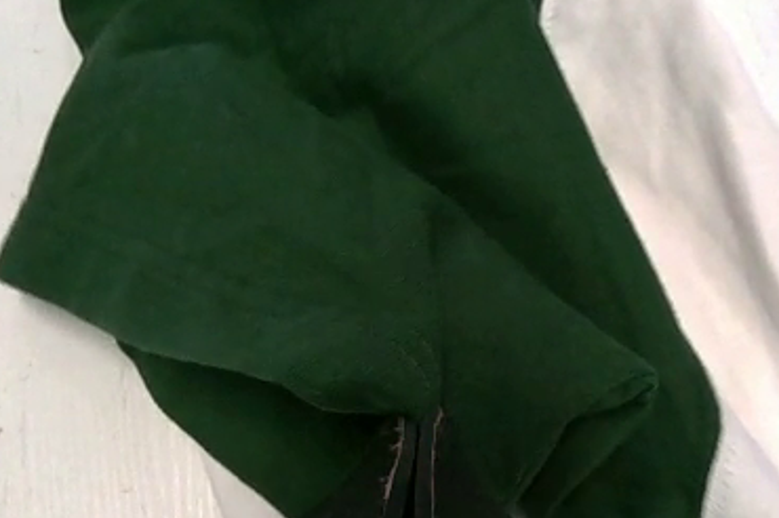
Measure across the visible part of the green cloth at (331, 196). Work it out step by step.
Real span ≈ 15.2 cm
Edges: (28, 196), (615, 196)
Span in pixels = 615 − 28 = 587 px
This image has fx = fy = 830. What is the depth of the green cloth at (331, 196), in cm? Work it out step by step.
Depth = focal length × real span / span in pixels = 830 × 15.2 / 587 = 21.5 cm
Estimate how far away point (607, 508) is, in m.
0.180
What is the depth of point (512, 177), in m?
0.200
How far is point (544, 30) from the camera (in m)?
0.215
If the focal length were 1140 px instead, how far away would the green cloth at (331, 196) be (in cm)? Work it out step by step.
Depth = focal length × real span / span in pixels = 1140 × 15.2 / 587 = 29.5 cm
